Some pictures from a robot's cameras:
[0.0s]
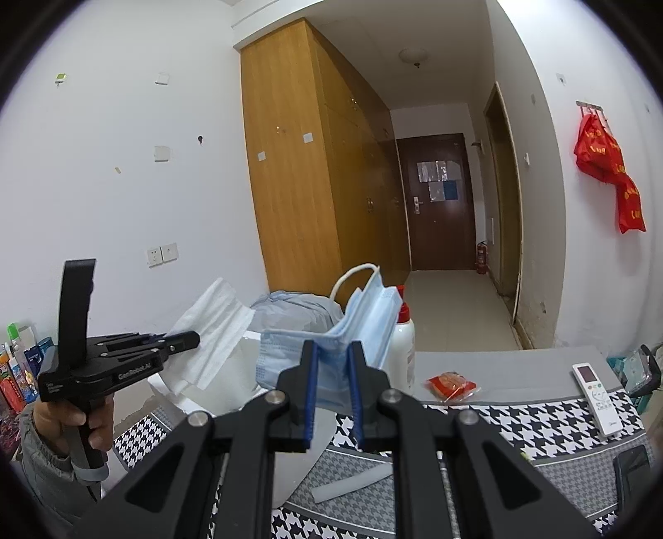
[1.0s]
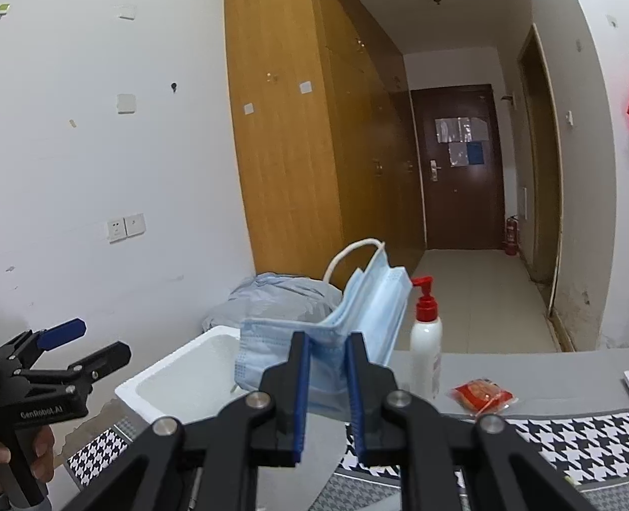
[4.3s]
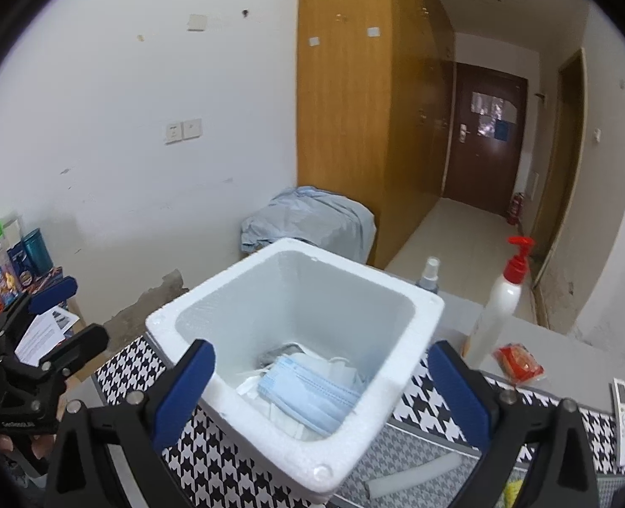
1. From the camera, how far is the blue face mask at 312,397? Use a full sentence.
Along the camera's viewing axis, the blue face mask at 312,397 is 0.19 m out.
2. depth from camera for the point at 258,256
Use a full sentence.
The camera is separated from the point at 258,256 by 0.25 m.
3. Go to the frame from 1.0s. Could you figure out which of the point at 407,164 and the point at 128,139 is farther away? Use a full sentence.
Given the point at 407,164 and the point at 128,139, the farther one from the lens is the point at 407,164.
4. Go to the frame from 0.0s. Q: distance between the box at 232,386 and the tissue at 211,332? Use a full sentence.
The actual distance between the box at 232,386 and the tissue at 211,332 is close to 0.16 m.
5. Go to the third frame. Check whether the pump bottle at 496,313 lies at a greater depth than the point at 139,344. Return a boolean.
False
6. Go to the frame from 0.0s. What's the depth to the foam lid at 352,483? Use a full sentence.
The foam lid at 352,483 appears at a camera distance of 0.24 m.
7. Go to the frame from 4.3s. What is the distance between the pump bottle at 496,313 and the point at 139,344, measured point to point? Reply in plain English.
Straight-line distance, the pump bottle at 496,313 to the point at 139,344: 0.51 m.
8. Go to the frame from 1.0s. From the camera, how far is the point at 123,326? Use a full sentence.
The camera sees the point at 123,326 at a depth of 1.05 m.
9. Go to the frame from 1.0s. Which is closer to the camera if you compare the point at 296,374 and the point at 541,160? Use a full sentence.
Of the point at 541,160 and the point at 296,374, the one nearer the lens is the point at 296,374.
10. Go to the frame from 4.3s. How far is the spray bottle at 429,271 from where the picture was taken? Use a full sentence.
The camera sees the spray bottle at 429,271 at a depth of 0.31 m.
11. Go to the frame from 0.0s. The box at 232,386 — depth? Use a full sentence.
The box at 232,386 sits 0.36 m from the camera.
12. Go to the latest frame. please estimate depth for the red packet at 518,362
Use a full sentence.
In camera coordinates, the red packet at 518,362 has a depth of 0.26 m.
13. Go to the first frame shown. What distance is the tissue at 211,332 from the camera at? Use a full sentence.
Relative to the camera, the tissue at 211,332 sits at a depth of 0.26 m.
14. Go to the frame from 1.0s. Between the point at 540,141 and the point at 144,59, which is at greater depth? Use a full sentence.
For the point at 540,141 versus the point at 144,59, the deeper object is the point at 540,141.
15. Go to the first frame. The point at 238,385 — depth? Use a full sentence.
Looking through the camera, the point at 238,385 is about 0.37 m away.
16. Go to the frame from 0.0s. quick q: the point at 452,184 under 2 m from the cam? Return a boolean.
False
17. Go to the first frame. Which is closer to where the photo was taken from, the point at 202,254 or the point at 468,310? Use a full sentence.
For the point at 202,254 versus the point at 468,310, closer to the camera is the point at 202,254.
